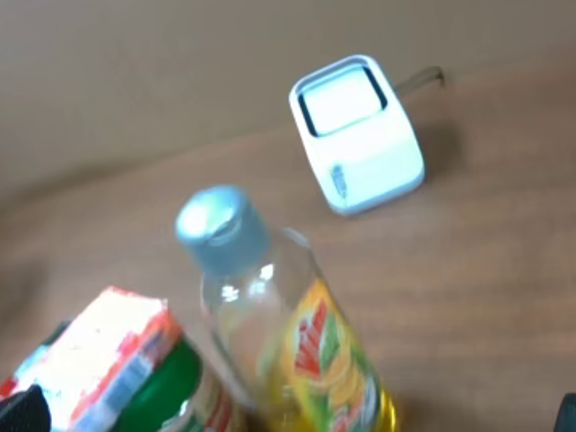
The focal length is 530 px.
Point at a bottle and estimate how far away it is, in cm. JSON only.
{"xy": [283, 332], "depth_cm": 21.4}
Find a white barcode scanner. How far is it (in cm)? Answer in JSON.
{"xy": [358, 137], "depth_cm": 43.5}
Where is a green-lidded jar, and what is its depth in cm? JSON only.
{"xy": [179, 429], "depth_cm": 26.8}
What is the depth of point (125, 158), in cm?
81.8
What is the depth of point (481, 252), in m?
0.357
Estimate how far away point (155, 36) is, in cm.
66.2
